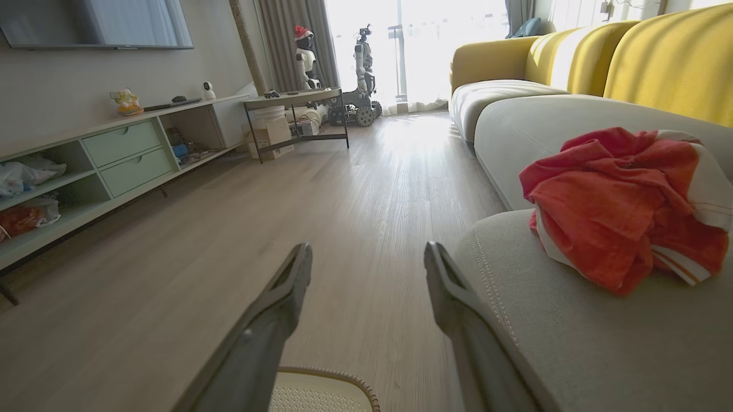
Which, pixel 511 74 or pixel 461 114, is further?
pixel 511 74

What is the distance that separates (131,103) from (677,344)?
7.686 feet

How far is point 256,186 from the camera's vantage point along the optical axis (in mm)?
1855

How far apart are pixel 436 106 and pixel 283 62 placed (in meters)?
2.043

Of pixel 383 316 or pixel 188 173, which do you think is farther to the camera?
pixel 188 173

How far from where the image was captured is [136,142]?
4.940 ft

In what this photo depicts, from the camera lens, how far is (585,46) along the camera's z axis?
150.3 centimetres

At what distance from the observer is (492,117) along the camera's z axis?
1.329 metres

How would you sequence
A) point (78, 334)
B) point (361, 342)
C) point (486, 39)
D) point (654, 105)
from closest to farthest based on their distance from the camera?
point (361, 342), point (78, 334), point (654, 105), point (486, 39)

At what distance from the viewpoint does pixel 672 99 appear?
951mm

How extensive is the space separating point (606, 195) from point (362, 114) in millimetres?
3202

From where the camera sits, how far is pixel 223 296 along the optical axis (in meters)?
0.918

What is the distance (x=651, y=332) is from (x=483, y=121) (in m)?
1.376

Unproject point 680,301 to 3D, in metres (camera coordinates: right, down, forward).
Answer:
(0.291, 0.088, 0.252)

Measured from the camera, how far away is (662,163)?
24.9cm

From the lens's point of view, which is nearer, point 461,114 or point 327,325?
point 327,325

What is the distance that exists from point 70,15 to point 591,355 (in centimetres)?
250.9

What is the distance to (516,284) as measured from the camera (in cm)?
33.5

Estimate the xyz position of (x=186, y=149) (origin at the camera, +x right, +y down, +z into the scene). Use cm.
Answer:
(-126.8, -39.9, 200.6)

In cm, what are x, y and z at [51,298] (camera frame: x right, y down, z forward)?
(-119.8, 35.3, 103.6)

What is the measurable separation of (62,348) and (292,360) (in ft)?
2.400

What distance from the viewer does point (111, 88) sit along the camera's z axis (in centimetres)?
172.0

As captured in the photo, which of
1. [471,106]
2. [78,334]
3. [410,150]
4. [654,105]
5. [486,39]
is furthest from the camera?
[486,39]
